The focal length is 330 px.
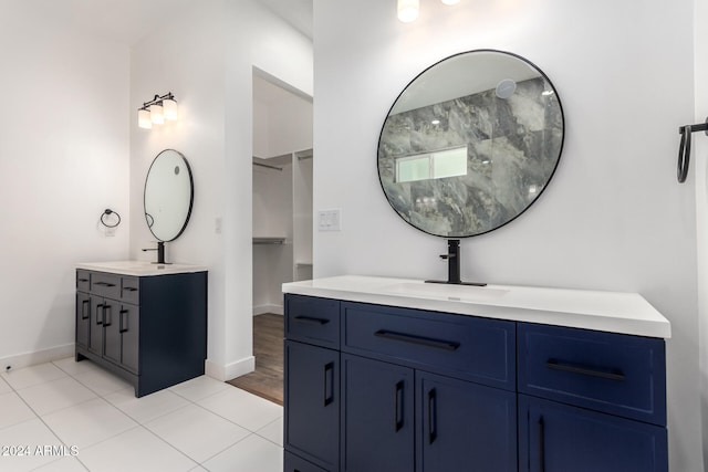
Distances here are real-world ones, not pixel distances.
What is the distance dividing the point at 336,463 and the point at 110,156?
3.65 m

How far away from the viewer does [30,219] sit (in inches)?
114

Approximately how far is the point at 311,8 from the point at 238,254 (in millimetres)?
2232

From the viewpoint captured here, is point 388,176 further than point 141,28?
No

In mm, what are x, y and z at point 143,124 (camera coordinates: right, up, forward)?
(-1974, 1047, 3094)

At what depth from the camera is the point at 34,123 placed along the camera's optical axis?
293 cm

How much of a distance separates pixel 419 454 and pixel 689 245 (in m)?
1.17

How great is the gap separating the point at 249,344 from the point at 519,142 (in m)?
2.45

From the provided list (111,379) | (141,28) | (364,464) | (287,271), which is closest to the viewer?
(364,464)

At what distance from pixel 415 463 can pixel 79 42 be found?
14.5ft

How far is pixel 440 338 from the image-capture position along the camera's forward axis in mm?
1071

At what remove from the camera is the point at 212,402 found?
2223 millimetres

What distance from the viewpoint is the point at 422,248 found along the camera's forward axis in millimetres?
1691

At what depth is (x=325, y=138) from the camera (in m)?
2.05

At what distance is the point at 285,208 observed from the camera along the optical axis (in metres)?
4.70

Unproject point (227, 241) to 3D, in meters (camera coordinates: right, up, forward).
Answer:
(-1.00, -0.04, 2.60)

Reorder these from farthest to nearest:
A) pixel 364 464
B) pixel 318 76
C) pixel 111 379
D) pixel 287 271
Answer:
pixel 287 271
pixel 111 379
pixel 318 76
pixel 364 464

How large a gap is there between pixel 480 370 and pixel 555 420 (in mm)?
211

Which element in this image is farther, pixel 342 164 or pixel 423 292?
pixel 342 164

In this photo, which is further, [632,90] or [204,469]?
[204,469]

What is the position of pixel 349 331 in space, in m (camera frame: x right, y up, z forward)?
(-0.02, -0.37, 1.27)

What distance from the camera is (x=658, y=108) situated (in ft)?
3.91

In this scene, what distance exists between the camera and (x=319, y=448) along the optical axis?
4.35 ft
